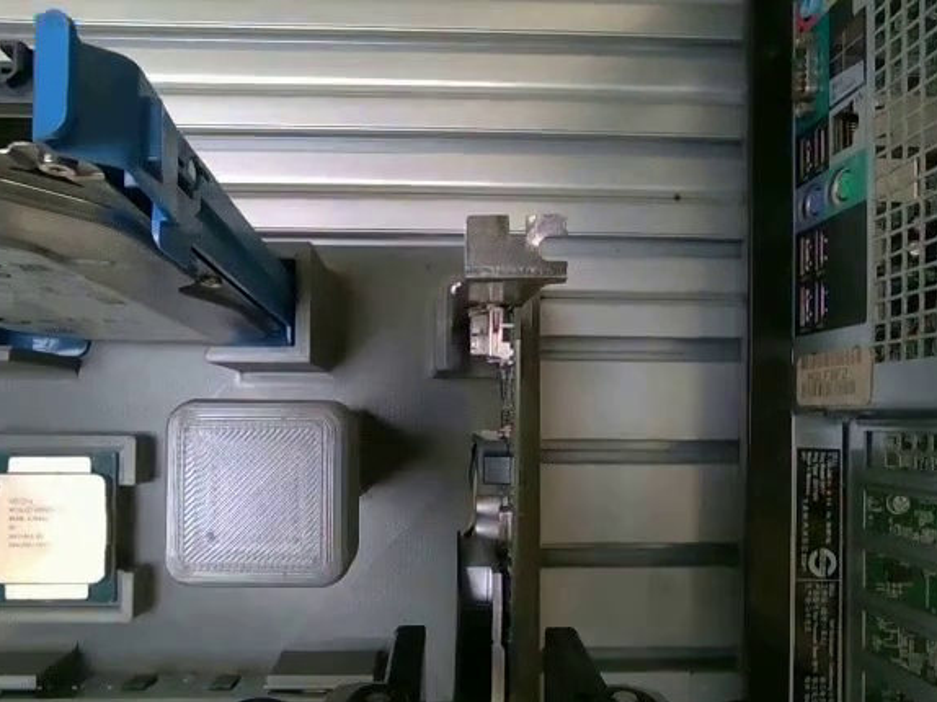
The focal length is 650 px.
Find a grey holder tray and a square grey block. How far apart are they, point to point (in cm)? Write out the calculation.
Grey holder tray: pixel (387, 309), depth: about 24.1 cm
Square grey block: pixel (260, 490), depth: about 9.6 cm
Offset across the image: about 4.8 cm
Depth offset = 24.1 - 9.6 = 14.5 cm
Distance = sqrt(offset across the image^2 + depth offset^2) = sqrt(4.8^2 + 14.5^2) = 15.3 cm
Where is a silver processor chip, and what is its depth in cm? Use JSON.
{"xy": [51, 526], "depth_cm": 21.9}
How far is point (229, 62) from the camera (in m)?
0.249
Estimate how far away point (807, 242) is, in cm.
22.2
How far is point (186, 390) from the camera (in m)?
0.237
